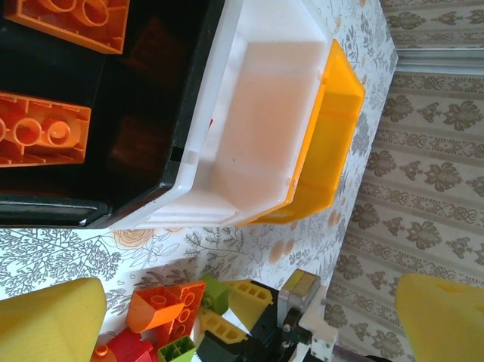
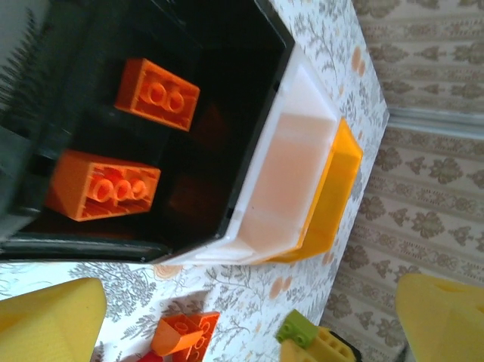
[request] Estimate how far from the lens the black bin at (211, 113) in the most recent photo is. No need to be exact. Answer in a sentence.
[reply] The camera is 8 inches from the black bin at (211, 113) in the most recent photo.
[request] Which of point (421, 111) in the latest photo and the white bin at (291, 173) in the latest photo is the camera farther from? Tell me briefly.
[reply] point (421, 111) in the latest photo
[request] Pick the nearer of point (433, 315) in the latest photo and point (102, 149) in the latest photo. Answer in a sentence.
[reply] Point (433, 315) in the latest photo is closer.
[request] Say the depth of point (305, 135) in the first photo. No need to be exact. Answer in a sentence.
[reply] I'd say 9 inches.
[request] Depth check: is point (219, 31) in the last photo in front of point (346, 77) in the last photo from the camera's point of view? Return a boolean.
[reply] true
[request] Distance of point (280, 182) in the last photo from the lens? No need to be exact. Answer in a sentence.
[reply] That's 12 inches.
